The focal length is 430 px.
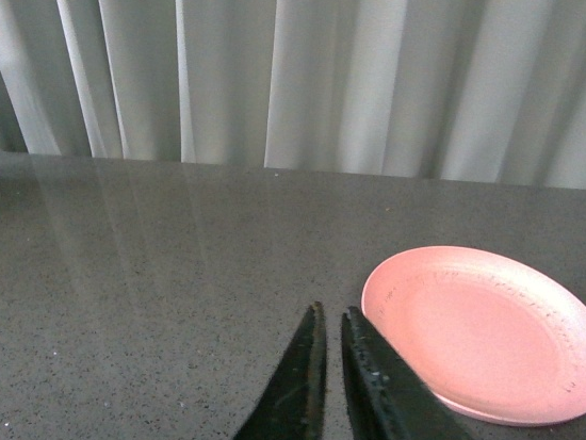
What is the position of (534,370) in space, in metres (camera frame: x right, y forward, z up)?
(0.216, 0.374, -0.134)

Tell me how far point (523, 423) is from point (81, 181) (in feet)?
2.281

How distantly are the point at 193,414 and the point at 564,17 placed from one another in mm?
676

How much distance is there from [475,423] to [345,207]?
14.22 inches

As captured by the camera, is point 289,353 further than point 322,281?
No

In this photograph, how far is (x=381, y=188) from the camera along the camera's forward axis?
0.693m

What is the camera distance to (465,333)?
1.344 feet

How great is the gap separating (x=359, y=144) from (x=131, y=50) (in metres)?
0.394

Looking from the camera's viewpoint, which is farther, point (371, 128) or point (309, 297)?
point (371, 128)

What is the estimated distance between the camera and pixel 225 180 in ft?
2.355

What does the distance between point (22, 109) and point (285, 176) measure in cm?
48.7

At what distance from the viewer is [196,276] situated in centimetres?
49.3

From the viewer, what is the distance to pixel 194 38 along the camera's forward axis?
0.643 metres

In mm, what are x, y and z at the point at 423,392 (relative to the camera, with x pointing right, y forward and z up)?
(21, 69, -28)

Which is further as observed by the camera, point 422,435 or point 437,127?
point 437,127

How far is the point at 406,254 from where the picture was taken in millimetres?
483

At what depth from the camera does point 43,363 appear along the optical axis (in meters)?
0.378

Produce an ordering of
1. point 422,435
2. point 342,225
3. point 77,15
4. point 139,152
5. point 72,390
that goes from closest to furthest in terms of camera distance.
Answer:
point 422,435 < point 72,390 < point 342,225 < point 77,15 < point 139,152

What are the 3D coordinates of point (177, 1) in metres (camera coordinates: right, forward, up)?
(-0.165, 0.610, 0.312)

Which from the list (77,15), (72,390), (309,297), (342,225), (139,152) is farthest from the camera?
(139,152)

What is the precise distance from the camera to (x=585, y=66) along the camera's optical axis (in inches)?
24.35

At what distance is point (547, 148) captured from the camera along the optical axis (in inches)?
27.12

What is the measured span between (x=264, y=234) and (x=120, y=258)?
183 mm
